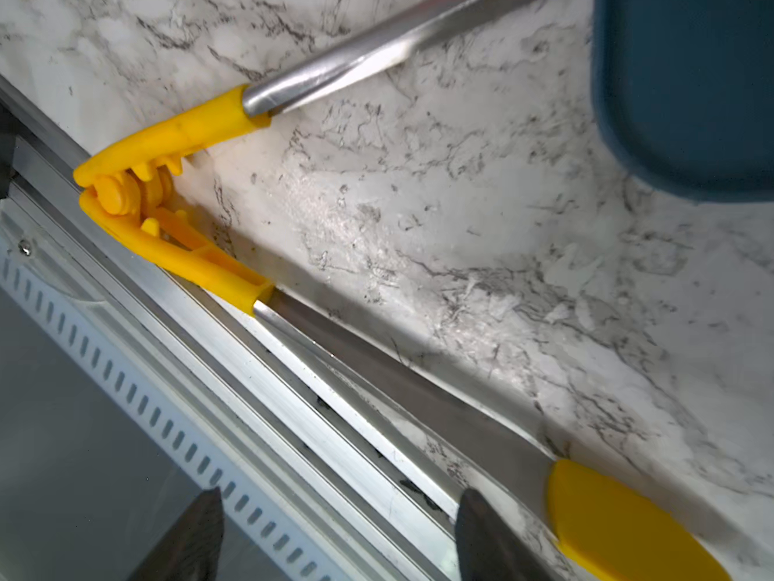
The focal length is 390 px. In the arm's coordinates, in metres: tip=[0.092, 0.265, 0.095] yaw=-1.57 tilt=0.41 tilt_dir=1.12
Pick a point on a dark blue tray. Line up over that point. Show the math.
Dark blue tray: at (755, 52)
Going straight down, the gripper lands at: (410, 370)
Error right in the picture ≈ 0.088 m
Error up in the picture ≈ 0.104 m
Picture right, in the arm's axes = (cos(yaw), sin(yaw)) = (cos(-1.57), sin(-1.57)) = (0.001, -1.000)
Picture up, in the arm's axes = (-sin(yaw), cos(yaw)) = (1.000, 0.001)
Move = error right × picture right + error up × picture up = 0.088 × (0.001, -1.000) + 0.104 × (1.000, 0.001) = (0.104, -0.088) m
Target = tip + move = (0.092, 0.265) + (0.104, -0.088) = (0.196, 0.177) m
Distance to move = √(0.104² + (-0.088)²) = 0.136 m
Lined up already (within 0.02 m)? 0.136 ≥ 0.02, so no
